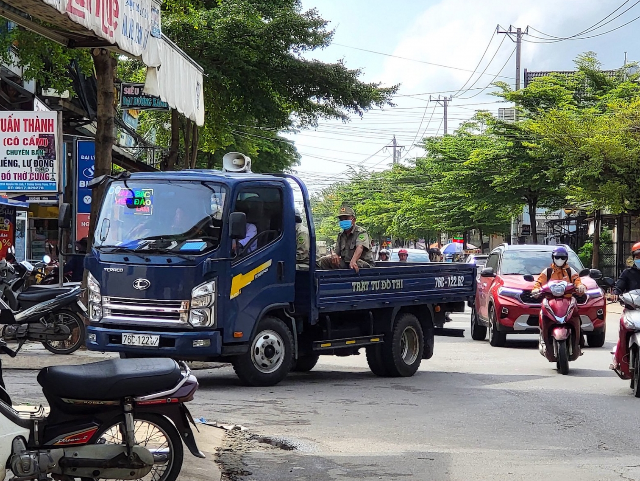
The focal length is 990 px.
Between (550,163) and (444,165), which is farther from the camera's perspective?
(444,165)

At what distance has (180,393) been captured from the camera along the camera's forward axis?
229 inches

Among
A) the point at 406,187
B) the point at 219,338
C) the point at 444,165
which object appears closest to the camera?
the point at 219,338

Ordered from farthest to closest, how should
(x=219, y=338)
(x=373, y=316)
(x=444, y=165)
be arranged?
(x=444, y=165)
(x=373, y=316)
(x=219, y=338)

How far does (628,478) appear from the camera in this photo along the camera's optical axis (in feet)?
22.5

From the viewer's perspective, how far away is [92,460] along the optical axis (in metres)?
5.69

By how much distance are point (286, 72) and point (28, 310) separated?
34.3 ft

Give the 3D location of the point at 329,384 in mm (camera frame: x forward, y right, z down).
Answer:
(12443, 121, 1808)

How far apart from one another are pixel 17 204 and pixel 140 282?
16.1 meters

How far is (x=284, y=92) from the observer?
2347 centimetres

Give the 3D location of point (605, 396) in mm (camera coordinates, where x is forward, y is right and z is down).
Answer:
(10968, 3198, 1746)

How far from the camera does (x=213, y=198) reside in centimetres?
1117

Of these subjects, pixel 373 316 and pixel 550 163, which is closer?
pixel 373 316

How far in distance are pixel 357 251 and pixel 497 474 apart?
6.08 meters

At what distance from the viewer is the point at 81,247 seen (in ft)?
62.3

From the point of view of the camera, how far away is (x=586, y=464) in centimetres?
740

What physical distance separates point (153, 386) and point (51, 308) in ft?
31.0

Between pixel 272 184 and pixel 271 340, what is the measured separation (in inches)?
72.7

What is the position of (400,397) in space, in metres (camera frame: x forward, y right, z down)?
(11.23, 0.92, 1.78)

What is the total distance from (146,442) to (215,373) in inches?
297

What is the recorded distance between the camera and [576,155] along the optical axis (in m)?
37.4

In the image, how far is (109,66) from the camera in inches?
570
